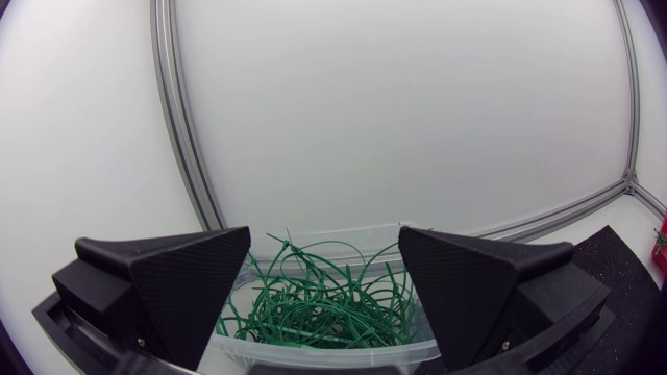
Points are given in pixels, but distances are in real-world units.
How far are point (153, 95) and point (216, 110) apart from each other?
0.130 m

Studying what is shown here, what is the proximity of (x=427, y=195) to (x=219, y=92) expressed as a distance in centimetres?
43.3

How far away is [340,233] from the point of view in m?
0.308

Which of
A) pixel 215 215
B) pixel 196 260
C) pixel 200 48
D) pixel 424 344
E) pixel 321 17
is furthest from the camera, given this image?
pixel 215 215

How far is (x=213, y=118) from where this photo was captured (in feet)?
1.342

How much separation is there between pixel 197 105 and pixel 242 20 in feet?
0.604

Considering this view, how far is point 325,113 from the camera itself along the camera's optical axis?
0.384 meters

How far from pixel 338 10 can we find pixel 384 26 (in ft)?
0.257

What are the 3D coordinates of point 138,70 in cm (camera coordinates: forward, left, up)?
(28.9, 32.2, 17.3)

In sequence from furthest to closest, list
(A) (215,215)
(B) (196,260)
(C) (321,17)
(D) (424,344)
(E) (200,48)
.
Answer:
(A) (215,215) > (E) (200,48) > (C) (321,17) > (D) (424,344) > (B) (196,260)

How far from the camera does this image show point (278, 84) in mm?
376

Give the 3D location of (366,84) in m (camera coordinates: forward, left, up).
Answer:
(0.360, -0.069, 0.137)

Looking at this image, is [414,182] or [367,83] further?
[414,182]

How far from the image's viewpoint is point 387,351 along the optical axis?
13.4 centimetres

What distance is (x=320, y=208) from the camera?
0.447 meters

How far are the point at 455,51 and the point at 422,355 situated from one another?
1.367 feet

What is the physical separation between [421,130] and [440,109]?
0.050m

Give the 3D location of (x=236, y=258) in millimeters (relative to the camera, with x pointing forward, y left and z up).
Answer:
(90, 37, -38)

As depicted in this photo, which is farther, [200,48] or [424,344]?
[200,48]

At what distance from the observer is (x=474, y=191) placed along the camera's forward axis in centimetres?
39.6

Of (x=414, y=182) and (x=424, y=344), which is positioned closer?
(x=424, y=344)

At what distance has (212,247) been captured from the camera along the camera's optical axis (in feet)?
0.238

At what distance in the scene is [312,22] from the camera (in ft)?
1.089
